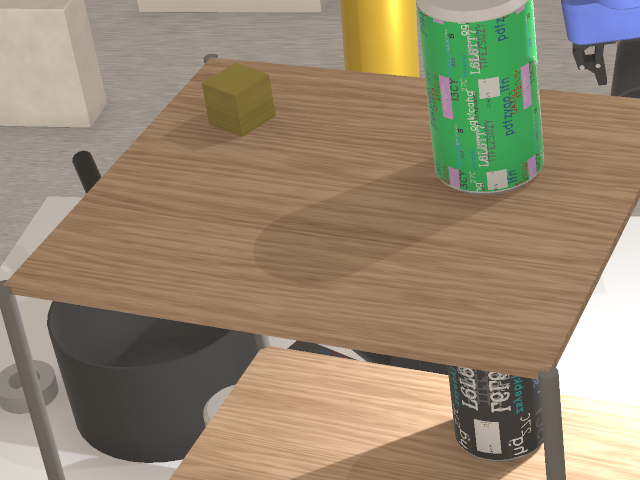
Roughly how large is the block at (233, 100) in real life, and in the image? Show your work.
Real size: about 4.3 cm
Opposite edges: (206, 106), (271, 93)
Size in pixels = sqrt((271 - 206)^2 + (106 - 93)^2) = 66 px
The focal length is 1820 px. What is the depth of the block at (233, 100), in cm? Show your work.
Distance = focal length * real size / size in pixels = 1820 * 4.3 / 66 = 118.6 cm
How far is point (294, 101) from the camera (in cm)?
120.1
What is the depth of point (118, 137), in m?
3.953
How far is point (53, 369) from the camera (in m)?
1.821
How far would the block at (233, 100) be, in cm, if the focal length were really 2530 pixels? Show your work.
Distance = focal length * real size / size in pixels = 2530 * 4.3 / 66 = 164.8 cm
